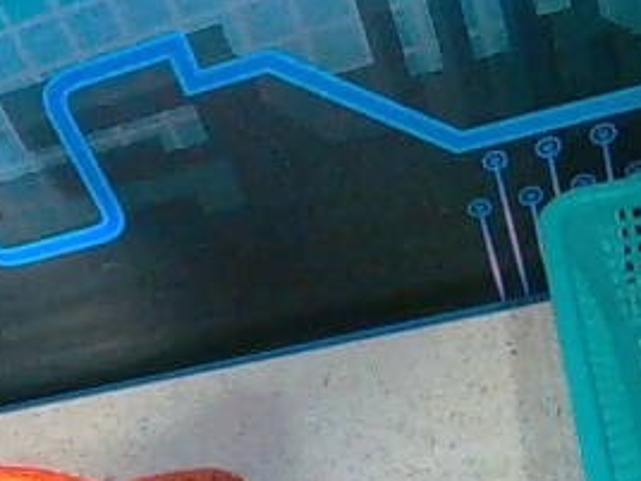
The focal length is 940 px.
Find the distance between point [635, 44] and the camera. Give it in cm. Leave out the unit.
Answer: 64
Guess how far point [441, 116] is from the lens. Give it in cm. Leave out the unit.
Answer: 67
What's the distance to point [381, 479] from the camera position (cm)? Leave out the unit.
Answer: 67
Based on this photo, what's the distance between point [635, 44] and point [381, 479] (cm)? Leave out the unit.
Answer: 33
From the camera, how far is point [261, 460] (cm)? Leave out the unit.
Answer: 71
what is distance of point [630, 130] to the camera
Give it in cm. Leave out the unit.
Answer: 68
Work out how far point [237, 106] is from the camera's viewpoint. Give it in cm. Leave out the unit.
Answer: 66
